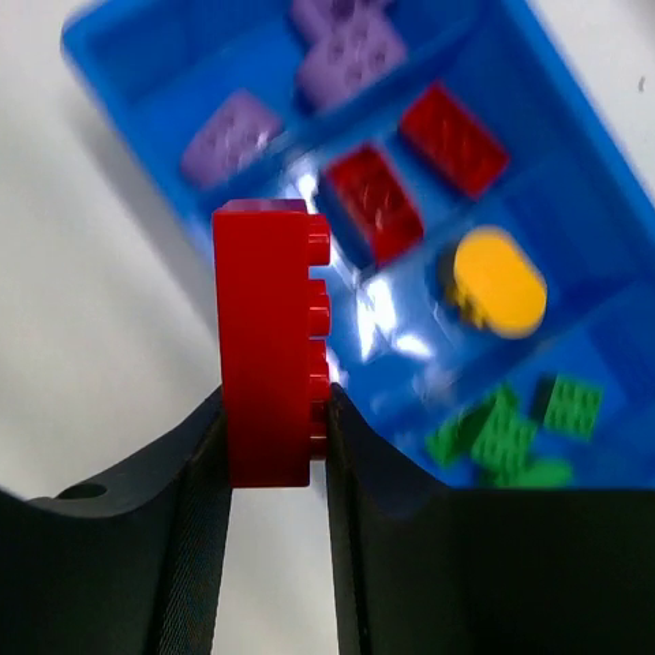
Which is wider in real life, the yellow oval lego at column 500, row 292 or the green block at column 566, row 405?
yellow oval lego

Is the red lego at column 438, row 126 too wide for fingers limited to a 5 cm opening?
No

What 3D move in camera directions (left/right, up/down, forward/back) takes the red lego at column 438, row 126 to the position of the yellow oval lego at column 500, row 292? I need it in cm. Positive means right and down and forward.
[3.3, 9.7, -0.7]

